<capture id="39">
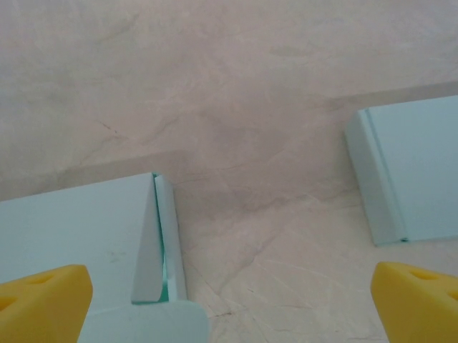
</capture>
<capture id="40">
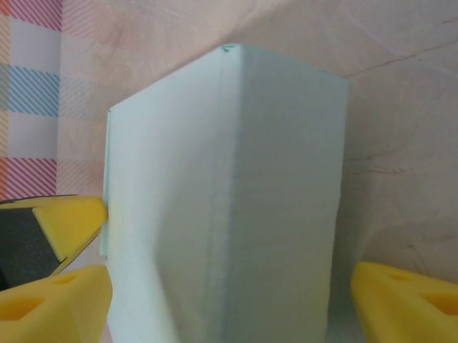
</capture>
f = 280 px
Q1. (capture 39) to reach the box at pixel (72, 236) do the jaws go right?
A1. no

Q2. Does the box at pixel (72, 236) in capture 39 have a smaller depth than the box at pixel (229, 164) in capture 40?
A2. no

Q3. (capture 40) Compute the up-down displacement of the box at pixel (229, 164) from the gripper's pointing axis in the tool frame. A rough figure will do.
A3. up 46 mm

